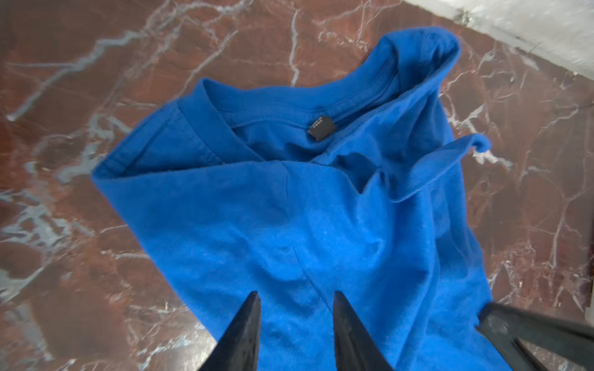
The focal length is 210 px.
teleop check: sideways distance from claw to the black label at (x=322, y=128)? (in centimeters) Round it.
right by 2 cm

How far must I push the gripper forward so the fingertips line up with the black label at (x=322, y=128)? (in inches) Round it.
3 in

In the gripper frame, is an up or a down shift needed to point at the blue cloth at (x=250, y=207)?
up

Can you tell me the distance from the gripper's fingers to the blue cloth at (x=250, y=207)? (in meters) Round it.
0.05 m

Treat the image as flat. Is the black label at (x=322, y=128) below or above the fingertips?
above

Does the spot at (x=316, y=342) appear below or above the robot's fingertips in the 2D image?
below

